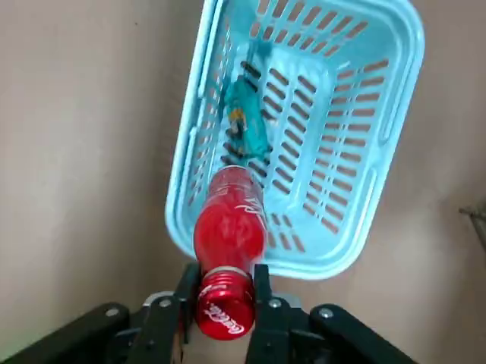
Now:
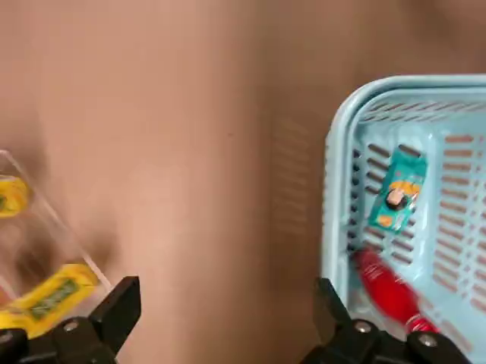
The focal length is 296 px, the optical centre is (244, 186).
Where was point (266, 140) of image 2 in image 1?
[172, 39]
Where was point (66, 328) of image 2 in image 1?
on the gripper
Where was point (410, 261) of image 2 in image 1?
[289, 191]
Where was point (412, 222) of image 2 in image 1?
[297, 155]
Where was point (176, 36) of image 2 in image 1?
out of view
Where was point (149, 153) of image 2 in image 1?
[44, 21]
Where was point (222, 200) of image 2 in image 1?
[116, 91]
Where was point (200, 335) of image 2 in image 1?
[71, 229]
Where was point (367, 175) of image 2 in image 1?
[264, 99]
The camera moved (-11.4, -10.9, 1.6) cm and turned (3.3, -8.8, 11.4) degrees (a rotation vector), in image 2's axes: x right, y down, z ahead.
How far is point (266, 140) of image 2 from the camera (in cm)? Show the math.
Same point in image 1: (172, 39)
Lens distortion: small
Without the rotation = (172, 39) rotated by (-3.3, 8.8, -11.4) degrees = (195, 75)
Disparity in x = 195 - 266 = -71 px
Pixels from centre = 195 - 244 = -49 px
Depth = (focal length * move right - pixels from centre * move ahead) / disparity = (296 * (-11.4) - (-49) * 1.6) / (-71) = (-3374.4 - (-78.4)) / (-71) = -3296 / (-71) = 46.4 cm
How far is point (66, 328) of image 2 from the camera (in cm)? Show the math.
Same point in image 1: it moves with the camera, so can't triangulate
Depth: about 9.4 cm
